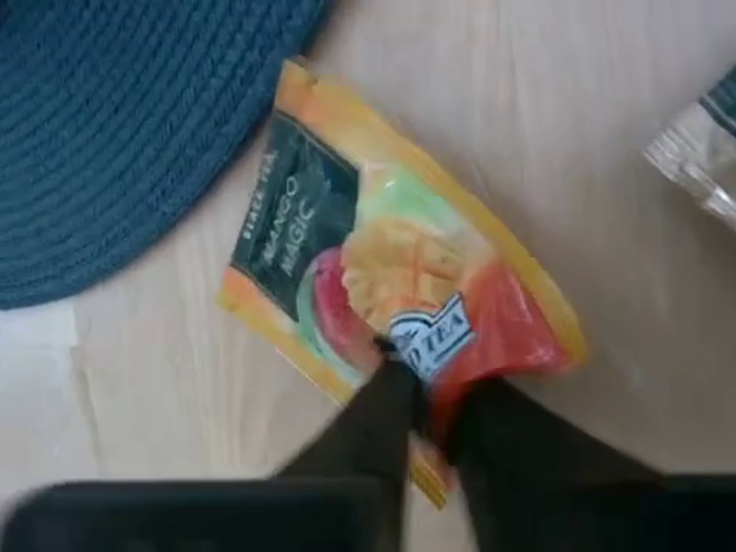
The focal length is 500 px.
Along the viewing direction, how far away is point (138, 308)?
About 14.5 cm
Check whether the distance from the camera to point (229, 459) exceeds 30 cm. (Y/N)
N
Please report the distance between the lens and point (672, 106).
About 8.6 cm
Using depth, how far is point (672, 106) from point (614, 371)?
About 4.9 cm
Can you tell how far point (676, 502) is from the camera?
About 3.4 cm
